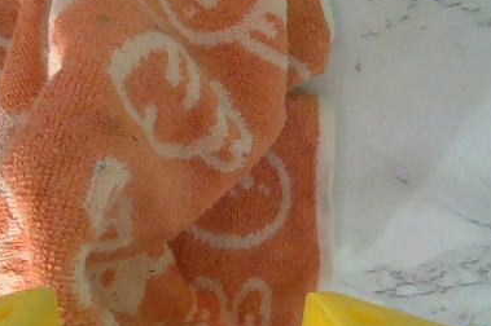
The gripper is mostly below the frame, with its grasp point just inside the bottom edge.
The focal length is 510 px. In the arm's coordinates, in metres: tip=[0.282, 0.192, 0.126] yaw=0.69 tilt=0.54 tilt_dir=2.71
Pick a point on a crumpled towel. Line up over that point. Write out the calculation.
Crumpled towel: at (153, 91)
Going straight down, the gripper lands at: (247, 233)
Gap right in the picture: about -0.018 m
Gap up in the picture: about 0.046 m
Picture right, in the arm's axes = (cos(yaw), sin(yaw)) = (cos(0.69), sin(0.69)) = (0.771, 0.637)
Picture up, in the arm's axes = (-sin(yaw), cos(yaw)) = (-0.637, 0.771)
Move = gap right * picture right + gap up * picture up = -0.018 * (0.771, 0.637) + 0.046 * (-0.637, 0.771) = (-0.043, 0.024) m
New position = tip + move = (0.282, 0.192) + (-0.043, 0.024) = (0.239, 0.216) m
Distance to move = sqrt((-0.043)^2 + 0.024^2) = 0.049 m
Lined up to begin with (within 0.02 m)? 0.049 >= 0.02, so no
